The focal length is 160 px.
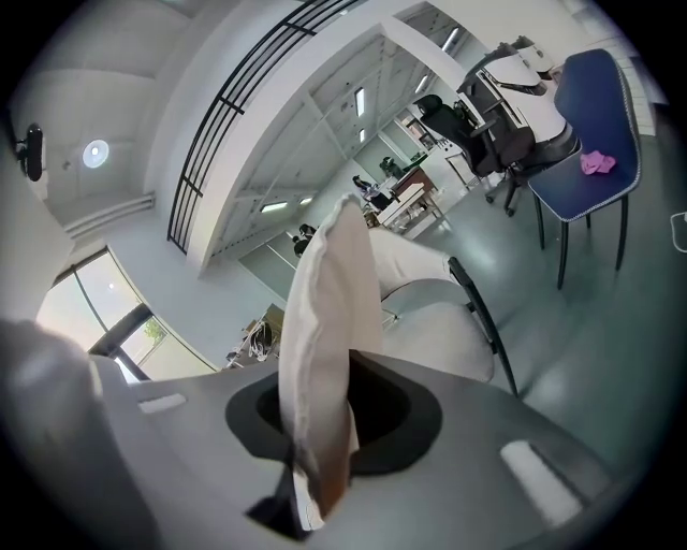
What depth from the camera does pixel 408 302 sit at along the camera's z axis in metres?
1.285

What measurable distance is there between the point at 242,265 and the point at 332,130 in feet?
13.231

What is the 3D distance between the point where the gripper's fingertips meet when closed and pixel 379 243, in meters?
0.535

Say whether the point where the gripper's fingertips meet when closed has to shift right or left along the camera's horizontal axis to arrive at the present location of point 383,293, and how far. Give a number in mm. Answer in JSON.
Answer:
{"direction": "right", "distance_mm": 187}

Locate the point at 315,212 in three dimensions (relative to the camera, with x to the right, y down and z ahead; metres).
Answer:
(-1.013, -2.273, 5.982)

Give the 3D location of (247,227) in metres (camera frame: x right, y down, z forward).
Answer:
(-2.584, -1.213, 4.022)

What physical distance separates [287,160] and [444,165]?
12.491ft

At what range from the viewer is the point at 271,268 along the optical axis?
4.732 meters

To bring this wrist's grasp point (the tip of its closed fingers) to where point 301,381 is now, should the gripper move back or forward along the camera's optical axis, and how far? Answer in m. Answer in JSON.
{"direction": "back", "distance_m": 0.038}

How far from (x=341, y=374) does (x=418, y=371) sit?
0.136 feet

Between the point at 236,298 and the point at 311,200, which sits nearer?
the point at 236,298

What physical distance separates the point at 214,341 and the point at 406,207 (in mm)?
3825

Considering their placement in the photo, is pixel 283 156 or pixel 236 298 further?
pixel 236 298

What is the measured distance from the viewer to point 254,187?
2845 millimetres

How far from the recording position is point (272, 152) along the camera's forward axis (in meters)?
2.369

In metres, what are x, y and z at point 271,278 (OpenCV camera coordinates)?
(-2.040, 0.217, 4.482)

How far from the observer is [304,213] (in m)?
6.019

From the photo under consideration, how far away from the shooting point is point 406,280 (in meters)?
0.610

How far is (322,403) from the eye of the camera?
0.071 metres

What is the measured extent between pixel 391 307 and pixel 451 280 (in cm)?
106.4

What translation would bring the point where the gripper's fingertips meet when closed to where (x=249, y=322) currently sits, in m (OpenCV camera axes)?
(-2.007, 1.078, 3.092)

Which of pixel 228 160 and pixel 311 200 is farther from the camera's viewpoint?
pixel 311 200

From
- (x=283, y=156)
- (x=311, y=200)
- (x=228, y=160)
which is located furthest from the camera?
(x=311, y=200)

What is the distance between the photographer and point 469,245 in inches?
44.87

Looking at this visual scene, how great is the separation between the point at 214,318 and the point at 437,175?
609.0 centimetres

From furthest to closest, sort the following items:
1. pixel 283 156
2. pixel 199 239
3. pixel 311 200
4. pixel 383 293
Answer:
pixel 311 200 → pixel 283 156 → pixel 199 239 → pixel 383 293

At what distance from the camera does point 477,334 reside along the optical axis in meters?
0.342
